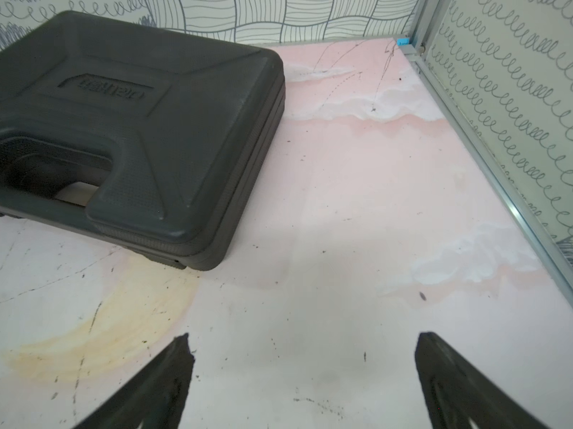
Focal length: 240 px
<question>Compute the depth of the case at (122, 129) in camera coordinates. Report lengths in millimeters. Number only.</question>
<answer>171</answer>
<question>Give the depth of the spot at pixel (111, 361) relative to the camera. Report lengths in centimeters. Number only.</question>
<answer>16.5</answer>
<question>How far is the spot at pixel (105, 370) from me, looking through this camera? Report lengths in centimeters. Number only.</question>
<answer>16.3</answer>
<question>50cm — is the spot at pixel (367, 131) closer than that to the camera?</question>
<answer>Yes.</answer>
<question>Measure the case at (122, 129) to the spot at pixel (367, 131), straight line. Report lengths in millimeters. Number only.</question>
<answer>221</answer>
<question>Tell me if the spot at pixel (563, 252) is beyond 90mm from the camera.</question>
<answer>Yes.</answer>
